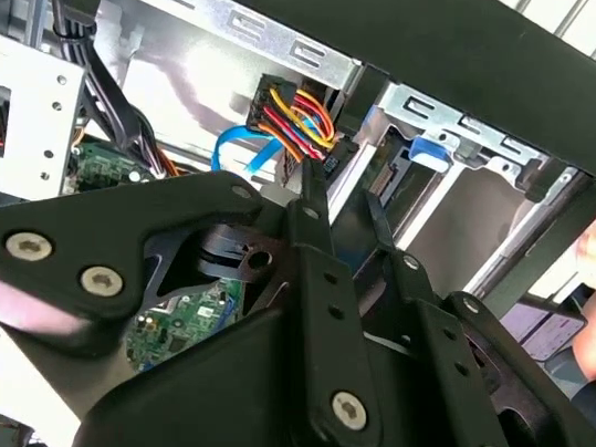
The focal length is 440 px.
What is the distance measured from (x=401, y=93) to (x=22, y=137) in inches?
5.49

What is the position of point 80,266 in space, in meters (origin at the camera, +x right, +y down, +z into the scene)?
(-0.036, 0.007, 0.072)

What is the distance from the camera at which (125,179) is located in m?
0.33

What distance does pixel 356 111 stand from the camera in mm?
160

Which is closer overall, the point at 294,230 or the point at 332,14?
the point at 294,230

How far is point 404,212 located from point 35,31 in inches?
7.04

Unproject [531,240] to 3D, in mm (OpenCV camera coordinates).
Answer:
(108, 8, 201)

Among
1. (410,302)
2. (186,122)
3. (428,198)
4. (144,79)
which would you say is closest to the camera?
(410,302)

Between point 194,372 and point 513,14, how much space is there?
0.15 meters

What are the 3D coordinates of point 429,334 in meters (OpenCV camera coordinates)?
(0.029, 0.024, 0.095)

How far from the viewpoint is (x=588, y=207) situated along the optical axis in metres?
0.19

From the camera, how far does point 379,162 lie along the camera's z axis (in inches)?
7.92

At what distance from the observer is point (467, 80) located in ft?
0.51

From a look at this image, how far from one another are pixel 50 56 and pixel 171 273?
0.307 ft

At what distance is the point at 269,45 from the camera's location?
0.14 meters

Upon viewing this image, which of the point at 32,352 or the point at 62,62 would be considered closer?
the point at 32,352

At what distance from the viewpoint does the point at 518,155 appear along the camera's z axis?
0.18 m

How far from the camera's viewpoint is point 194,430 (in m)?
0.06

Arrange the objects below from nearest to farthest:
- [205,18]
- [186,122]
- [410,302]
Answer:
[410,302] < [205,18] < [186,122]

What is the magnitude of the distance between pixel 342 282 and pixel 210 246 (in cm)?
3.5

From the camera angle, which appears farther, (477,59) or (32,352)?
(477,59)

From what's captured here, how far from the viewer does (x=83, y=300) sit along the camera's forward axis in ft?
0.22
